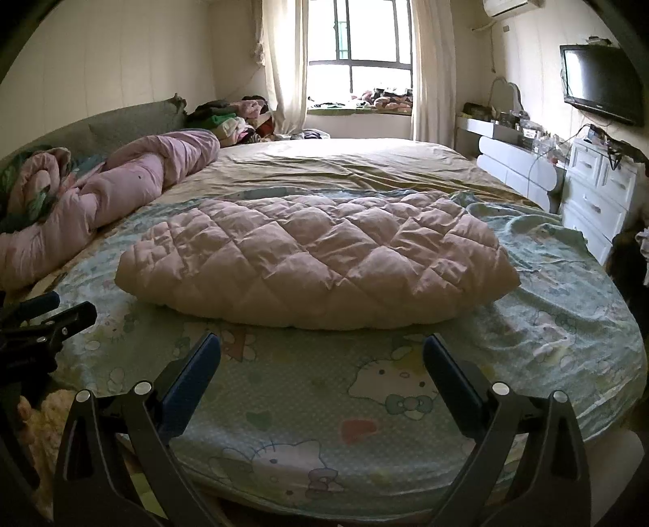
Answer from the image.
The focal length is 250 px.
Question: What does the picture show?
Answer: A bedroom with a large bed holding a folded pink quilt, a window with pale curtains behind it, white drawers and a wall-mounted TV on the right, and black grippers in the foreground.

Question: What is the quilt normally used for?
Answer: Keeping warm in bed

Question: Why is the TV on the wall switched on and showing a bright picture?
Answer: It isn't; the TV's screen is dark.

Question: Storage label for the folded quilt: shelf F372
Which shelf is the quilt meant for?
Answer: The quilt is meant for shelf F372.

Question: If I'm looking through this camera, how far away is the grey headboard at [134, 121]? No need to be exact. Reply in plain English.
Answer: In this image, the depth of the grey headboard at [134, 121] is roughly 123 centimetres.

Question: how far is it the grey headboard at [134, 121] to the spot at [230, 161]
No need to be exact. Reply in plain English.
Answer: The spot at [230, 161] lies at a distance from the grey headboard at [134, 121] of about 102 centimetres.

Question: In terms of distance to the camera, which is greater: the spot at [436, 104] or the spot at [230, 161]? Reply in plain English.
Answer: Between the spot at [436, 104] and the spot at [230, 161], the one lying at greater depth is the spot at [436, 104].

